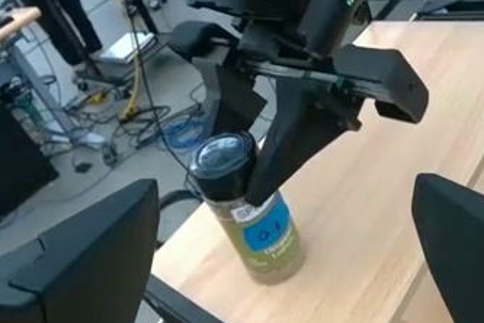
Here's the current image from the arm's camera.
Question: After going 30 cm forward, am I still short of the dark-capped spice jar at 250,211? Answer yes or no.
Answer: No

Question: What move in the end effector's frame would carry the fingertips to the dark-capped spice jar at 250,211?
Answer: 0.8 cm to the left; 9.9 cm down; 16.2 cm forward

